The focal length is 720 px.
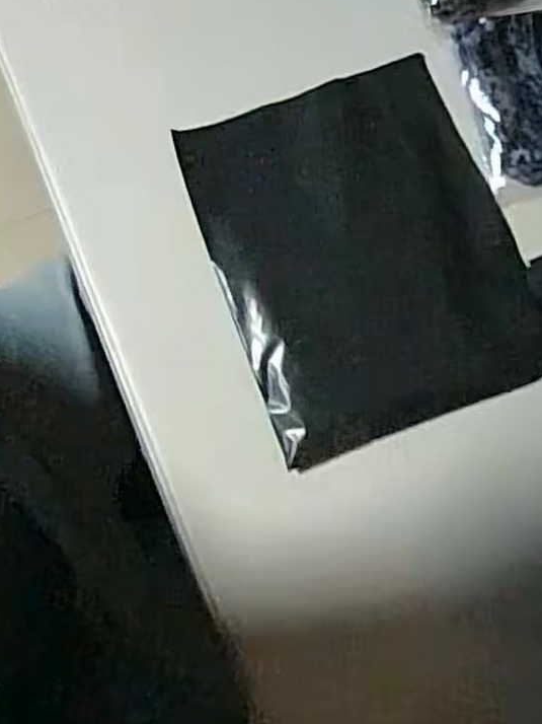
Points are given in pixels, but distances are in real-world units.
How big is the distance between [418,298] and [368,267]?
39mm

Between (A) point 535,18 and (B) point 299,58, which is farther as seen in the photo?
(B) point 299,58

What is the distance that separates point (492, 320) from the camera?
475mm

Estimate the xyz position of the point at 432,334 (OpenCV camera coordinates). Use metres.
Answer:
(0.105, -0.020, 0.474)

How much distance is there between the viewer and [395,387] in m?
0.462

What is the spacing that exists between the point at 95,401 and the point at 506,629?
352mm

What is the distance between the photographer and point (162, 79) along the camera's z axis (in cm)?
67.4

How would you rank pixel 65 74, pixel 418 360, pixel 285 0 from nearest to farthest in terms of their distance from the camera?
pixel 418 360 < pixel 285 0 < pixel 65 74

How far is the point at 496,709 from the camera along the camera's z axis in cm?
46.0

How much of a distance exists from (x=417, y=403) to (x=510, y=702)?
0.606 feet

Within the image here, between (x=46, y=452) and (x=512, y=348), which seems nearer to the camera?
(x=512, y=348)

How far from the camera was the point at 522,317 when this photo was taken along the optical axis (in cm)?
47.6

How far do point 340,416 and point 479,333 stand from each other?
0.108 metres

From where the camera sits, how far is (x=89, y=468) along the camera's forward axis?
0.582 meters

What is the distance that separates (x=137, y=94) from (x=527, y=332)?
442 mm

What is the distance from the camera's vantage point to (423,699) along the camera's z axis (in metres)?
0.462

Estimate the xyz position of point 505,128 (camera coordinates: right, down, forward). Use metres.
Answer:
(0.161, -0.161, 0.486)

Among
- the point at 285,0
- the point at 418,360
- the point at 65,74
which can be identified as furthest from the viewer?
the point at 65,74

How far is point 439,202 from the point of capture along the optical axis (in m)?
0.486

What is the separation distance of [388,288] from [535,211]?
11.4 centimetres

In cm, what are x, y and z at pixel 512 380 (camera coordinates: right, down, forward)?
(15.2, 1.0, 46.6)

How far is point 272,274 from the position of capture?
0.474 metres

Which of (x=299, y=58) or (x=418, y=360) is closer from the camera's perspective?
(x=418, y=360)
